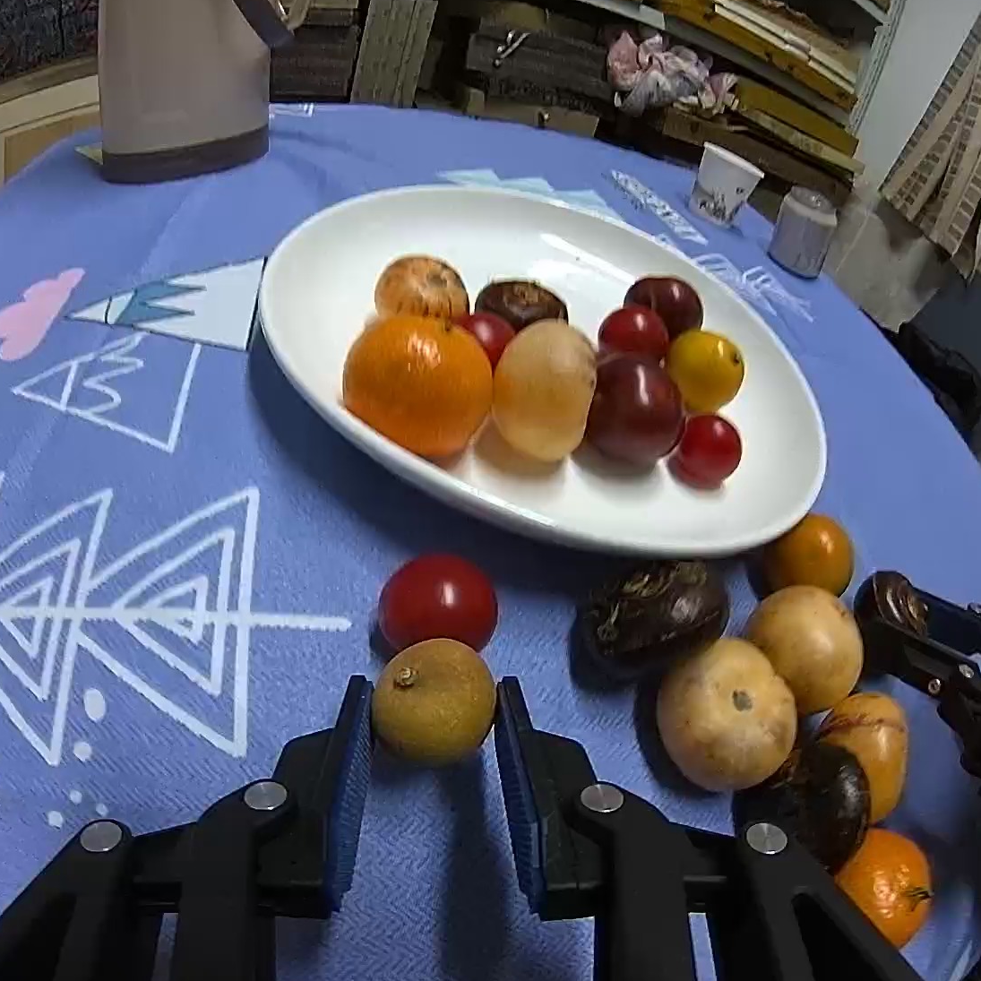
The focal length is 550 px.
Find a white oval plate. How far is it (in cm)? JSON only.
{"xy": [315, 296], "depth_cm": 21.2}
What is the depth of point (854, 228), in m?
1.140
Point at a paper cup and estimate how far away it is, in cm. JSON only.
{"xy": [724, 176], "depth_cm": 41.8}
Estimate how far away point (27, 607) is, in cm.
13.7
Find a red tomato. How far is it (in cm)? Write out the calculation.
Pixel: (434, 596)
Endpoints: (379, 602), (496, 601)
Size in the image = √((496 − 379)² + (602 − 601)²) = 117 px
Real size ≈ 3.1 cm
Distance = focal length × real size / size in the image = 550 × 3.1 / 117 = 14.6 cm
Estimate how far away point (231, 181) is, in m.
0.334
